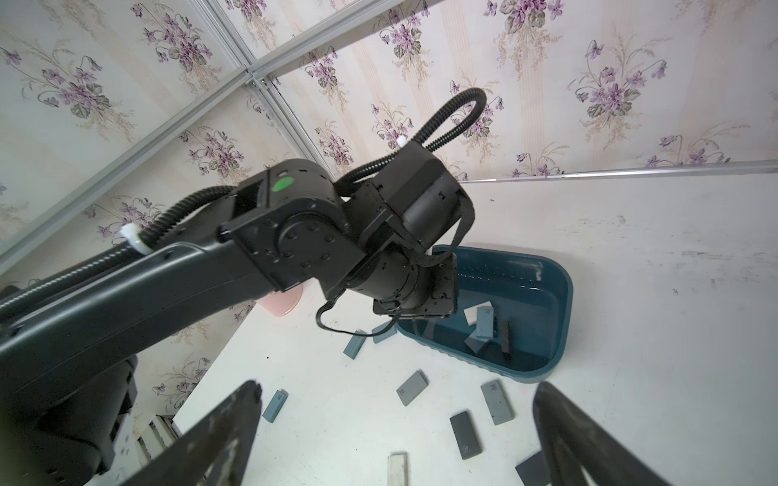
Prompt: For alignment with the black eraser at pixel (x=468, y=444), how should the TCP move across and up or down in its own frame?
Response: 9.5cm right, then 27.8cm down.

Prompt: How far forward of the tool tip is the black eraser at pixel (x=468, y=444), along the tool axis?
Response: 13.9cm.

